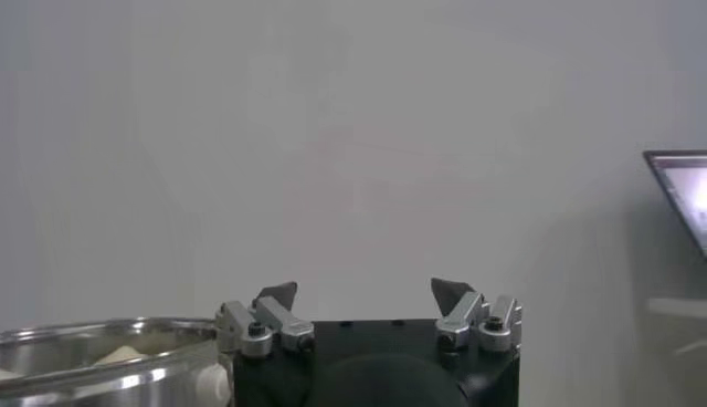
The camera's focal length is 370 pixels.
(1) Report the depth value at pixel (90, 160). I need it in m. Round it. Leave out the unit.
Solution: 0.70
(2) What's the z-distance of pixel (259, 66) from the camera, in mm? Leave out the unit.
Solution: 726
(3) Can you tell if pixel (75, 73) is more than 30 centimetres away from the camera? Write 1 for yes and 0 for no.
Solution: 1
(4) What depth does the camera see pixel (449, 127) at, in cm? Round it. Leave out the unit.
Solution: 70
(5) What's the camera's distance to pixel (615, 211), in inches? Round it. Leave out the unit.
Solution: 26
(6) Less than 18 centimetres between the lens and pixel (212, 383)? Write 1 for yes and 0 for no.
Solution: 0
